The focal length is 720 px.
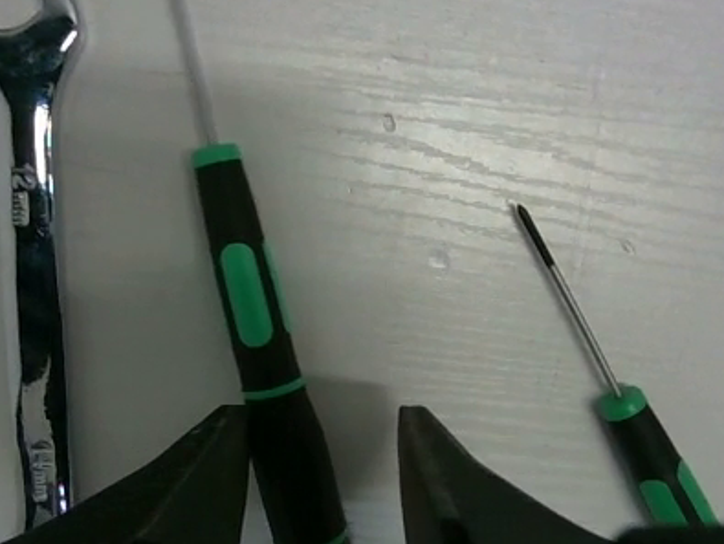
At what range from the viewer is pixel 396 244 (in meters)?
0.154

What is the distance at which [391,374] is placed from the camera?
0.158 m

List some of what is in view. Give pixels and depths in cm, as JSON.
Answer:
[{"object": "black-and-green screwdriver", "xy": [263, 407], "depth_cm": 14.4}, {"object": "silver wrench", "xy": [35, 259], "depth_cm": 14.5}]

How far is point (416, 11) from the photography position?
149mm

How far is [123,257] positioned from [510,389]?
8.9 centimetres

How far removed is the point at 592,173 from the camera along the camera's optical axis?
15.7 centimetres

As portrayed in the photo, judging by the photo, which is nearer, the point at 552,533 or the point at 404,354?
the point at 552,533

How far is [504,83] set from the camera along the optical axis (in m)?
0.153

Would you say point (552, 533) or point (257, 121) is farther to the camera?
point (257, 121)

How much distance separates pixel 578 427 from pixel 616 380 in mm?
14

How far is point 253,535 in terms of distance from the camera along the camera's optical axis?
159 mm

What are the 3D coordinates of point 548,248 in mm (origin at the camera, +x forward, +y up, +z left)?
(158, 5, -41)

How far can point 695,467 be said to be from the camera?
0.169 metres

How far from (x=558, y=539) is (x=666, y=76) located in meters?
0.115

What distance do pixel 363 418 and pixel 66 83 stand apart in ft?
0.302

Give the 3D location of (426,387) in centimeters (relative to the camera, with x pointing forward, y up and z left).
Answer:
(15.9, -2.6, -1.4)

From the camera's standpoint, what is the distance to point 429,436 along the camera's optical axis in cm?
11.9
